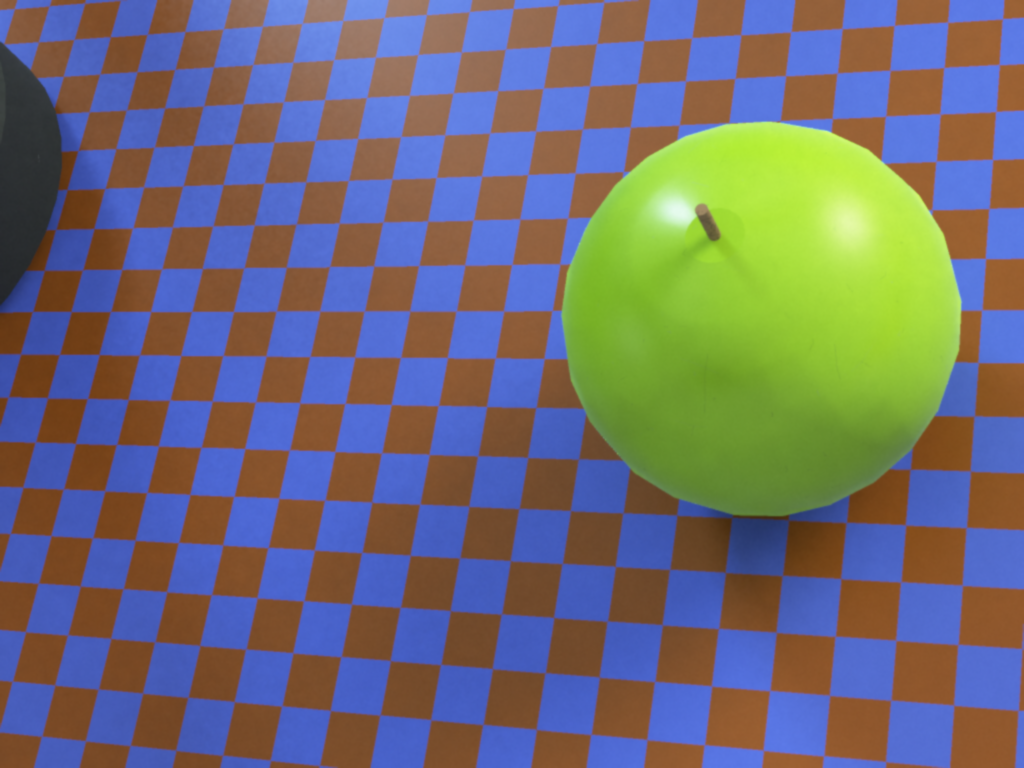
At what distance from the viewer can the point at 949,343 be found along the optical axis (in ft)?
1.137

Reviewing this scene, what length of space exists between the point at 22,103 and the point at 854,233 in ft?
0.831

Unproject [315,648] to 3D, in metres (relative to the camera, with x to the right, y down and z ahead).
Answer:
(-0.045, 0.061, 0.414)

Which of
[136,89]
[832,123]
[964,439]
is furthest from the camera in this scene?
[136,89]

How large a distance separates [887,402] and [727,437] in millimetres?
31

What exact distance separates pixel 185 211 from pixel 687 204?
0.185 m

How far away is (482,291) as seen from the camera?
1.435 ft

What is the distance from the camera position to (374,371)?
439mm

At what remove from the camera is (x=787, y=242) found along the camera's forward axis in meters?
0.331

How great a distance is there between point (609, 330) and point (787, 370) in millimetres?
36

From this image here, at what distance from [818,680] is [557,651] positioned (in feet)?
0.191

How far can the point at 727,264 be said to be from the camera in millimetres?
332

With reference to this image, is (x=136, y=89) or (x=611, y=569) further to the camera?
(x=136, y=89)

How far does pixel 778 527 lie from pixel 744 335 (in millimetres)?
72

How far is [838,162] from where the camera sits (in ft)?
1.126

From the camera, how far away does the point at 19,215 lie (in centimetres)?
47.9

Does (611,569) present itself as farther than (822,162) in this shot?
Yes

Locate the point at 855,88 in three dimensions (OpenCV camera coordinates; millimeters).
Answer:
(81, -70, 424)

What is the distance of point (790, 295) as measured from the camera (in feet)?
1.076

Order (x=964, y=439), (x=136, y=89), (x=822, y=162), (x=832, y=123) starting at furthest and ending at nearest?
(x=136, y=89) → (x=832, y=123) → (x=964, y=439) → (x=822, y=162)

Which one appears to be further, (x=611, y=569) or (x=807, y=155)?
(x=611, y=569)

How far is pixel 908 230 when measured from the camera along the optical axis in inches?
13.38

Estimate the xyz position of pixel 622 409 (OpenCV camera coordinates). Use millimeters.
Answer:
(21, 5, 346)
